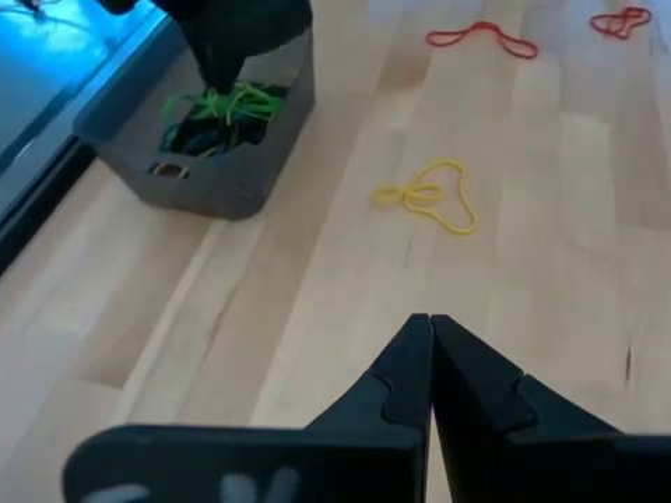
**Quick one: depth of the surface at (362, 362)? Give it in mm.**
310 mm

**whats closer to the camera the surface at (253, 27) or the surface at (601, 132)**
the surface at (253, 27)

**How do the surface at (10, 365) and the surface at (327, 25) compare, which is closer to the camera?**
the surface at (10, 365)

**If you measured straight from the surface at (365, 241) to the surface at (601, 132) with a ruler, what would you get? Give it in mm.**
256 mm

**Which is nearer to us in this shot, the surface at (365, 241) or the surface at (70, 187)?**
the surface at (365, 241)

**In the actual world, the surface at (362, 362) is how far from the surface at (327, 25)? Give it in mm.**
427 mm

